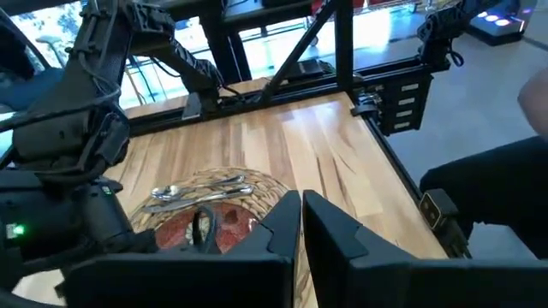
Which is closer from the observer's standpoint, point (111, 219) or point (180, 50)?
point (111, 219)

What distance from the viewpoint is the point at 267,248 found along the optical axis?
0.202 ft

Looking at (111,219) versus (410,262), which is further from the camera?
(111,219)

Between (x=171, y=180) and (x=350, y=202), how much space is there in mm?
394

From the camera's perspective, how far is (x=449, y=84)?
1.868m

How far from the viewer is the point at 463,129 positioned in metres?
1.522

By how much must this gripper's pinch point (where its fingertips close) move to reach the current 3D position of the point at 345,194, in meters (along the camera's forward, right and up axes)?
(0.405, 0.118, -0.052)

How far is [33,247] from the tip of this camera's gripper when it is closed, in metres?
0.188

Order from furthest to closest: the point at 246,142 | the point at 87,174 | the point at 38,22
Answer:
1. the point at 38,22
2. the point at 246,142
3. the point at 87,174

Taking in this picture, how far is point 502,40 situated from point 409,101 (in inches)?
77.27

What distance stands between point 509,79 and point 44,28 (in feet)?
12.002

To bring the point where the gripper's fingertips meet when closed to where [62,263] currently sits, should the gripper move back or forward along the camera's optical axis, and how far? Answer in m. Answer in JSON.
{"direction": "forward", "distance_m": 0.087}

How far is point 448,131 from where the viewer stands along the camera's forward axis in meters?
1.532

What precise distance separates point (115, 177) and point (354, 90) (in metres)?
0.644

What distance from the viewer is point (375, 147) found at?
0.594m

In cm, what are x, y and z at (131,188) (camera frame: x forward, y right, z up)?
(62.7, -33.0, -7.3)

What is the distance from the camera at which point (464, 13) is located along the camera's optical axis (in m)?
0.592

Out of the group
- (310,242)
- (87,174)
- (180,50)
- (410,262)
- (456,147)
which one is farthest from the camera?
(456,147)

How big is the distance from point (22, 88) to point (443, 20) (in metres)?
2.991

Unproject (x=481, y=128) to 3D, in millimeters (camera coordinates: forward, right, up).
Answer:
(1503, 1123, 153)

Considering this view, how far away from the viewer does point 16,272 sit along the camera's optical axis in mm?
161

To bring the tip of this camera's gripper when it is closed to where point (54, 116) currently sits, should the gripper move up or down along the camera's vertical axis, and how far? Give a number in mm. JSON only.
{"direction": "up", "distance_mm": 54}

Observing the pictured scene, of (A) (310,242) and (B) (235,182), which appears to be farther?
(B) (235,182)

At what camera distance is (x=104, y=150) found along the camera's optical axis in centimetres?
23.6

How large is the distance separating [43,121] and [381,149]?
1.803 feet

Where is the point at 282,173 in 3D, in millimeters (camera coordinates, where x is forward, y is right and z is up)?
(586, 12, -35)

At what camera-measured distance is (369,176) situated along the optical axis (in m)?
0.536
